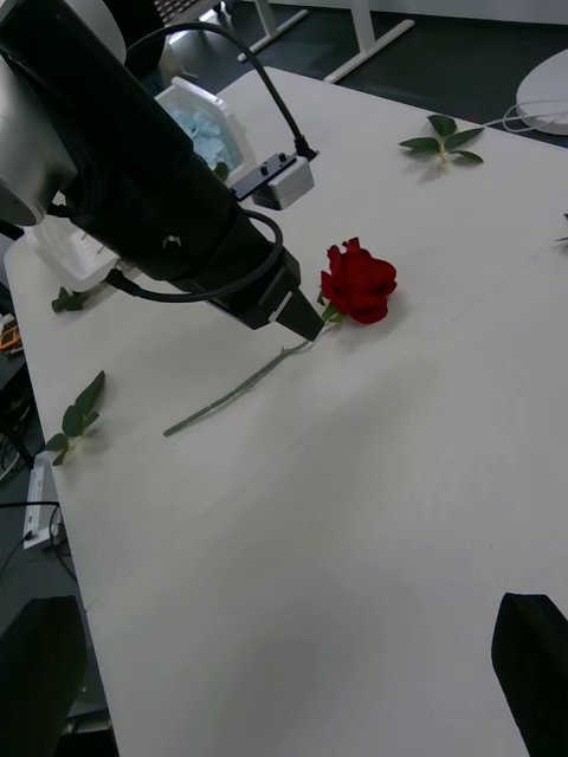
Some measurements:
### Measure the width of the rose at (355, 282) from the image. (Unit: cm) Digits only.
7.8

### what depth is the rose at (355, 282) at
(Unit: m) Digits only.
0.480

